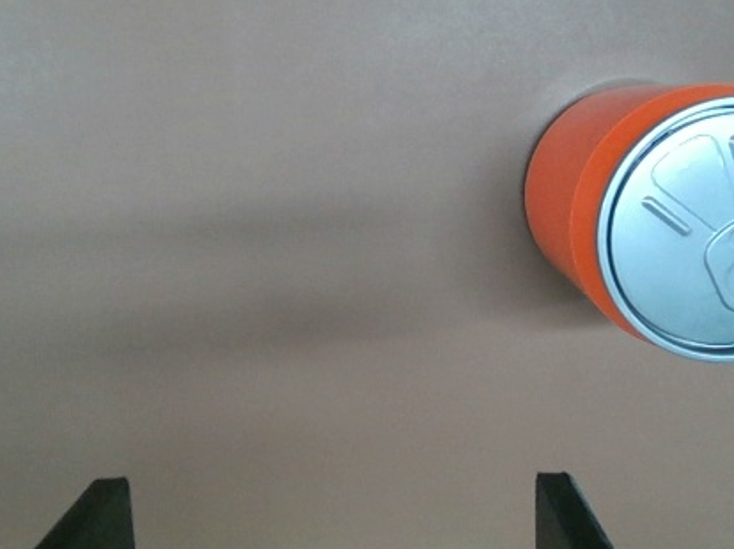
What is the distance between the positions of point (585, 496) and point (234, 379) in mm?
356

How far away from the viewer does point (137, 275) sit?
2.090ft

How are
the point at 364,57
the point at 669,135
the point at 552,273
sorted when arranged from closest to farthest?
the point at 669,135, the point at 364,57, the point at 552,273

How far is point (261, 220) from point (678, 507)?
484 mm

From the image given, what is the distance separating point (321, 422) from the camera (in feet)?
2.180

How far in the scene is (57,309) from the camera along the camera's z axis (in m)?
0.650

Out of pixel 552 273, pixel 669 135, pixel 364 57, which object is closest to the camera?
pixel 669 135

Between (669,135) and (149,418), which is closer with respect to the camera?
(669,135)

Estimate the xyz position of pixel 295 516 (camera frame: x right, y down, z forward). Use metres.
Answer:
(-0.071, 0.238, 0.691)

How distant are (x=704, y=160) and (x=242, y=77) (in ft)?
1.237

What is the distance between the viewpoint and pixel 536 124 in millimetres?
584

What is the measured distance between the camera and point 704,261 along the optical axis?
40.6cm

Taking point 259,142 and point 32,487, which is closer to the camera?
point 259,142

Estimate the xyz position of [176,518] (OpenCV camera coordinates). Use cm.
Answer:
(-18.9, 24.2, 69.9)

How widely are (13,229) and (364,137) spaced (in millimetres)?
334

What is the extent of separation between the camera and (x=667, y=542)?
26.67 inches

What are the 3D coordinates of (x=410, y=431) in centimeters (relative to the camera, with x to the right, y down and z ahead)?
(4.2, 14.9, 66.2)

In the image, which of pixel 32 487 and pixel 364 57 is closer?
pixel 364 57

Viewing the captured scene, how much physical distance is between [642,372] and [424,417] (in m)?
0.207

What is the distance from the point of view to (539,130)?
0.585 meters

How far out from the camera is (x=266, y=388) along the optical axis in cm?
65.9

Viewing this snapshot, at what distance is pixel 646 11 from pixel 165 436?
0.583 m

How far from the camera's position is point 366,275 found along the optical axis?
626 millimetres
